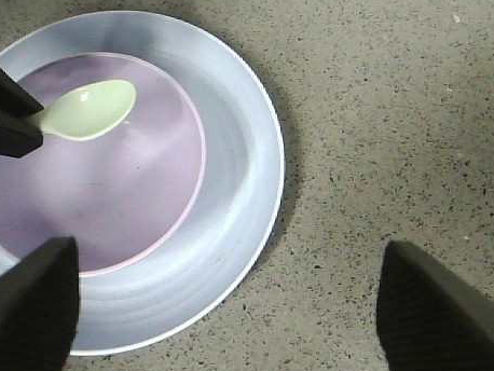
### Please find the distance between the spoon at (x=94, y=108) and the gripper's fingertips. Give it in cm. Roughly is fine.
18cm.

